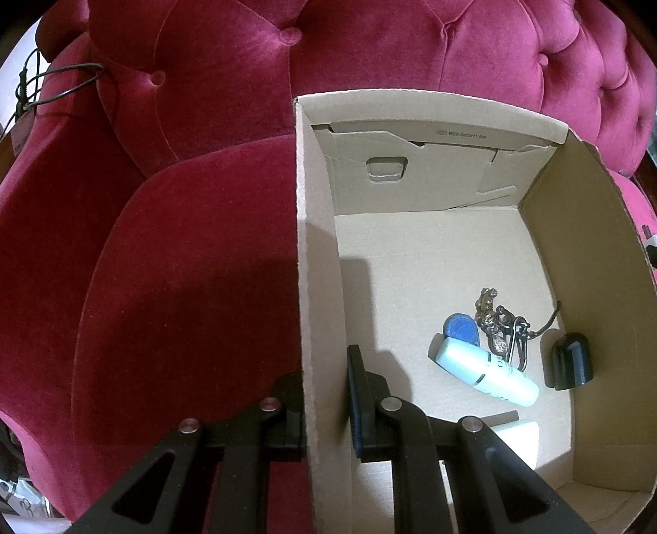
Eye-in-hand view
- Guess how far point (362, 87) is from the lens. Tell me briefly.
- 26.9 cm, roughly.
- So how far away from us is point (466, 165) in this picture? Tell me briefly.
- Point (466, 165) sits about 17.7 cm away.
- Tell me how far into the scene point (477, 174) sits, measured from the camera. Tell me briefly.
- Roughly 18.5 cm from the viewpoint.
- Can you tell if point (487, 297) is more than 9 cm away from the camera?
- yes
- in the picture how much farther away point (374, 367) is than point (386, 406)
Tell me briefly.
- Looks like 9.6 cm.
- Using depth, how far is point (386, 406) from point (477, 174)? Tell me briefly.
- Roughly 19.6 cm in a straight line.
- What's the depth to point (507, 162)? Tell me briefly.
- Close to 16.9 cm.
